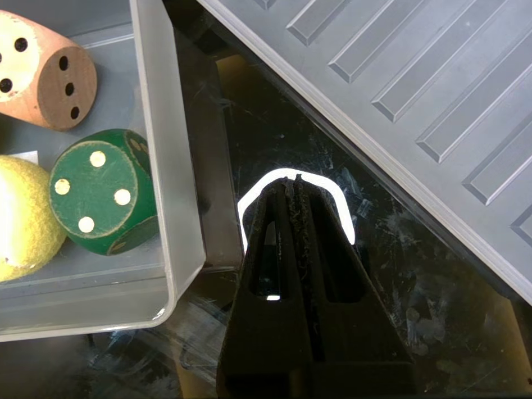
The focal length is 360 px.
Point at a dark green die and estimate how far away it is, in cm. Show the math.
Pixel: (103, 191)
Endpoints: (93, 134), (110, 254)
Size in pixels = sqrt((110 - 93)^2 + (254 - 134)^2) = 121 px
Actual size ≈ 5.7 cm
Distance = focal length * actual size / size in pixels = 360 * 5.7 / 121 = 17.0 cm
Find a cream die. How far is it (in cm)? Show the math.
Pixel: (21, 70)
Endpoints: (9, 116), (42, 25)
Size in pixels = sqrt((42 - 9)^2 + (116 - 25)^2) = 97 px
Actual size ≈ 4.8 cm
Distance = focal length * actual size / size in pixels = 360 * 4.8 / 97 = 17.8 cm
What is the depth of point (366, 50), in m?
0.19
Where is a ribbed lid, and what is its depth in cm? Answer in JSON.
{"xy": [434, 107], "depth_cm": 18.7}
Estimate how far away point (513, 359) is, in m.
0.18
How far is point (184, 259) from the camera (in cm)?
16.2
